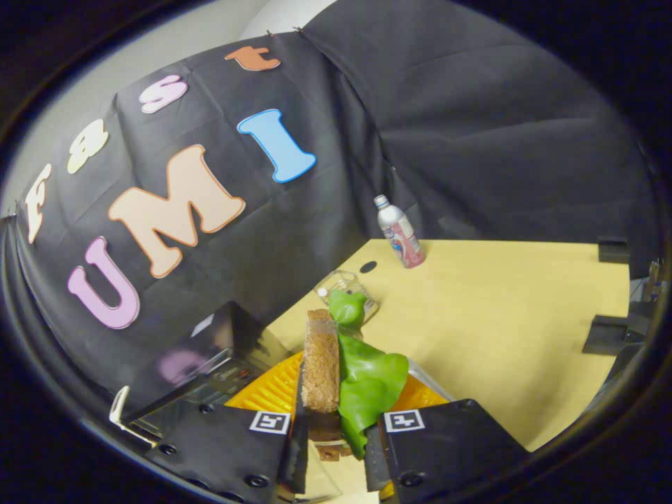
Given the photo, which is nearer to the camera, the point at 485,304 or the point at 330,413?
the point at 330,413

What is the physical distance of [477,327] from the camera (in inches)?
10.59

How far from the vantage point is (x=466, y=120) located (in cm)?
53.4

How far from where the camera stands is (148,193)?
48.4 centimetres

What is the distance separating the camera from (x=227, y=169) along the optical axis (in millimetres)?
602

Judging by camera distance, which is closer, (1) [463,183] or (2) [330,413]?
(2) [330,413]

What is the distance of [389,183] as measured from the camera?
36.81 inches

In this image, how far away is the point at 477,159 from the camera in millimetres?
618

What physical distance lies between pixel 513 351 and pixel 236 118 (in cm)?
93.6

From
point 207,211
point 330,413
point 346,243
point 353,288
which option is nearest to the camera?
point 330,413

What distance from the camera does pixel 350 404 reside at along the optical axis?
7.2 cm

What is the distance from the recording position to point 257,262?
26.65 inches

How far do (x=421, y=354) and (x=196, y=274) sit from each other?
0.623 metres

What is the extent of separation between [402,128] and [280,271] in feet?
2.524

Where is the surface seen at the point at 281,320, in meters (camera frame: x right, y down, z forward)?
(-0.160, 0.232, 0.635)

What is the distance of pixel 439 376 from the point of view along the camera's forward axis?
0.233m

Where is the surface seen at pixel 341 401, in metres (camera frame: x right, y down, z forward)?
(0.002, 0.070, 0.075)

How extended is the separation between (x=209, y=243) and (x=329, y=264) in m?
0.403

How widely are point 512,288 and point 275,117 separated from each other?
2.809 ft

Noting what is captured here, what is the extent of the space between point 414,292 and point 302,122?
2.411 feet

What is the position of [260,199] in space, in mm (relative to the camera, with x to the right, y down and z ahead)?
(-231, -188, 665)

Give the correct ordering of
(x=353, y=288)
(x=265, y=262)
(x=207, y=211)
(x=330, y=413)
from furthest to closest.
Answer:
1. (x=265, y=262)
2. (x=207, y=211)
3. (x=353, y=288)
4. (x=330, y=413)

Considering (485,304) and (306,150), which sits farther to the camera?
(306,150)
